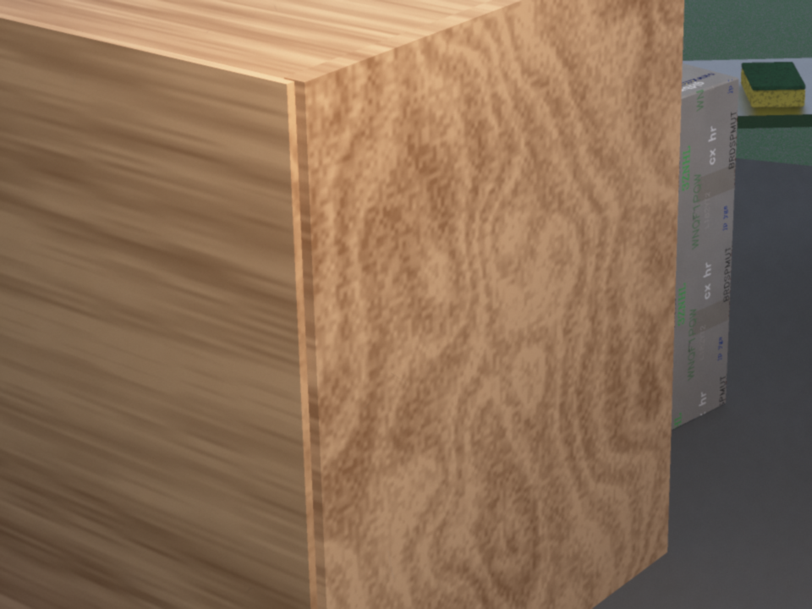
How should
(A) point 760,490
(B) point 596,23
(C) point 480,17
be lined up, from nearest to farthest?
(C) point 480,17 < (B) point 596,23 < (A) point 760,490

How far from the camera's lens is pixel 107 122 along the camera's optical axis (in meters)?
0.725

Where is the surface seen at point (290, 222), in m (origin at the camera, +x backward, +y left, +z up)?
(-0.684, 0.037, 0.026)

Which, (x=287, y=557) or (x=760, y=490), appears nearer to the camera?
(x=287, y=557)

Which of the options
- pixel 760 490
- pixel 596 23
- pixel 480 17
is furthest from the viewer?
pixel 760 490

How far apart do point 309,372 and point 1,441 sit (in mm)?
173

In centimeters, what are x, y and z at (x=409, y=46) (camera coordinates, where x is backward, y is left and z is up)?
(-70.3, -0.1, 8.4)

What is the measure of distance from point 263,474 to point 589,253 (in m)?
0.167

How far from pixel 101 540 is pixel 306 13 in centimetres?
21.5

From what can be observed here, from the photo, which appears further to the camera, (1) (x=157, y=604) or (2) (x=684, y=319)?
(2) (x=684, y=319)

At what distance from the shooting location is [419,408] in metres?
0.756

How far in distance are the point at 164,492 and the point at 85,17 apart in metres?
0.171

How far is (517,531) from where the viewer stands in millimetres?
828

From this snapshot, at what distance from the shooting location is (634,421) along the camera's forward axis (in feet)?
2.887

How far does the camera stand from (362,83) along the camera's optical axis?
68.8 cm

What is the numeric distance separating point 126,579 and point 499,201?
7.84 inches

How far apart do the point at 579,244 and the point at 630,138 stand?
0.047 meters

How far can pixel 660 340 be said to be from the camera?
0.881 metres

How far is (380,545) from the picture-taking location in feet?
2.483

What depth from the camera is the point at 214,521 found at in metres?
0.758

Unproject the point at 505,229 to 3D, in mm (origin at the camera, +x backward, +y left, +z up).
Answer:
(-772, -36, 27)

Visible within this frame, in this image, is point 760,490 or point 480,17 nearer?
point 480,17

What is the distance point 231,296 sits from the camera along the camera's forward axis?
714 mm
